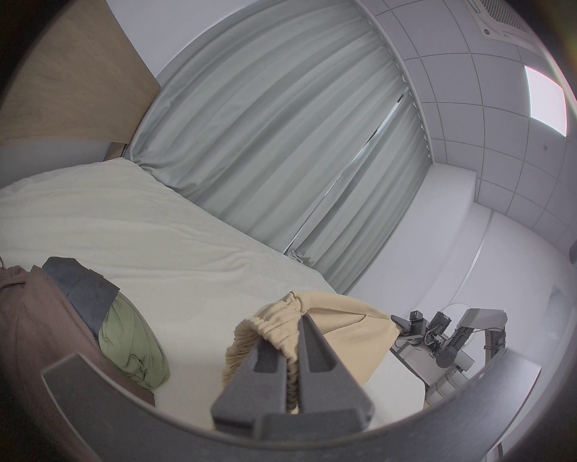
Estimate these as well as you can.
From the look of it, the point at (400, 311) is 1.69 m from the camera.
In the depth comparison of the point at (429, 239) and the point at (352, 164), the closer one is the point at (352, 164).
Relative to the camera, the point at (292, 256) sits at a depth of 1.48 m.
The distance between the lens and the point at (352, 126) is 1.15 m.
Of the two, the point at (209, 102) and the point at (317, 156), the one nearest the camera is the point at (209, 102).
The real-world distance between the point at (429, 239) and the point at (209, 102) is approximately 2.85 m.
